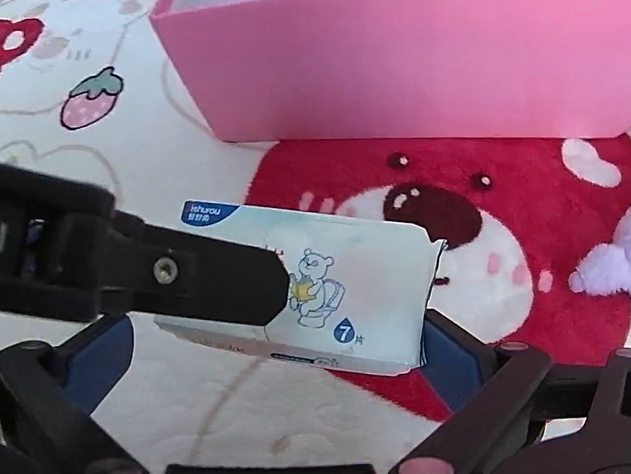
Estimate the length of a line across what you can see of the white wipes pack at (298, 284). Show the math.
Actual size ≈ 4.1 cm
Endpoints: (286, 361), (311, 213)
Size in the image = √((311 − 286)² + (361 − 213)²) = 150 px
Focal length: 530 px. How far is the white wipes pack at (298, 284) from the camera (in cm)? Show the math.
Distance = focal length × actual size / size in the image = 530 × 4.1 / 150 = 14.5 cm
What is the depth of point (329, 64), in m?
0.275
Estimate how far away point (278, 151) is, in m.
0.331
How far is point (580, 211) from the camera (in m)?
0.243
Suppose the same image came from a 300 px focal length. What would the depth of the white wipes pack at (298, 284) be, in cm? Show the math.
Distance = focal length × actual size / size in the image = 300 × 4.1 / 150 = 8.2 cm
